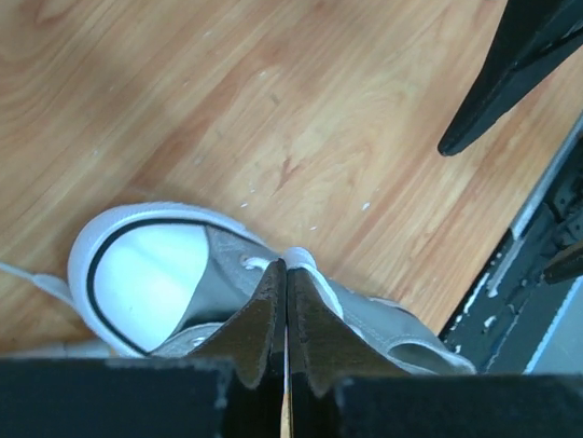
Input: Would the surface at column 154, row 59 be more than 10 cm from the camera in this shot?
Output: yes
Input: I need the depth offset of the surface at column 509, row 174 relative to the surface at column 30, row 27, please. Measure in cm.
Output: About 18.9 cm further away.
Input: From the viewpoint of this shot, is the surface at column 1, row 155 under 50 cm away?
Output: yes
